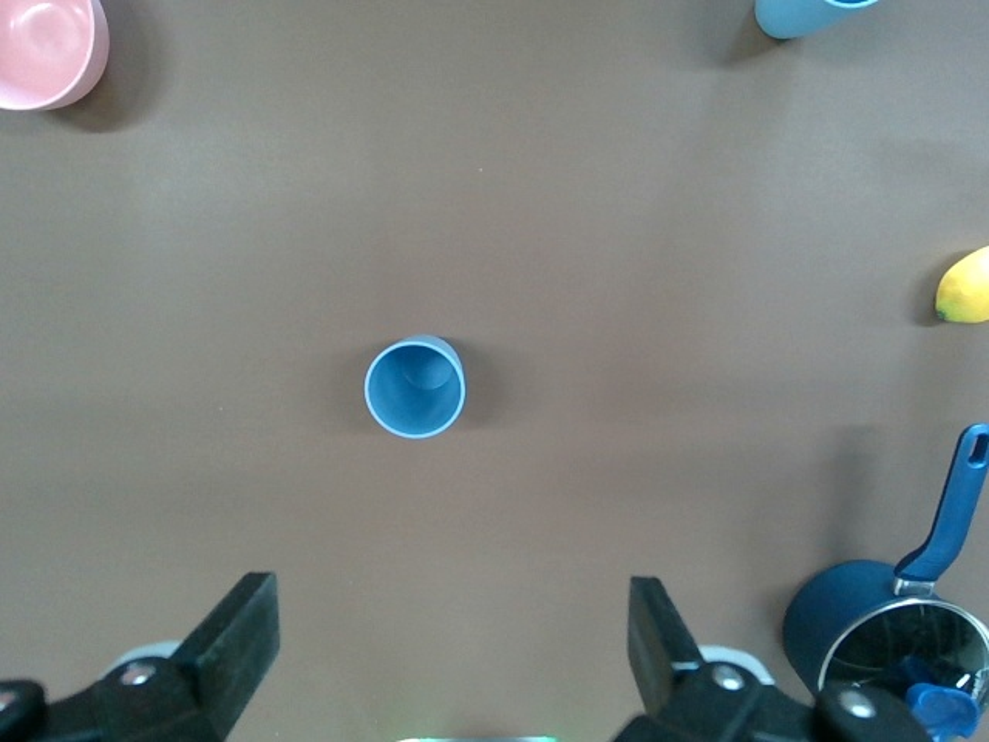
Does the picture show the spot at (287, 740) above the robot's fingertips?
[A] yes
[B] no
B

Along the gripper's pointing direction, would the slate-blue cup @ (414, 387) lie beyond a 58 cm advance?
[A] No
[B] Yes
A

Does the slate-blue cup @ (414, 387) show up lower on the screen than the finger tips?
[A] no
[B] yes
A

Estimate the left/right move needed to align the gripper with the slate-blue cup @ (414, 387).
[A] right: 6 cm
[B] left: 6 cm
B

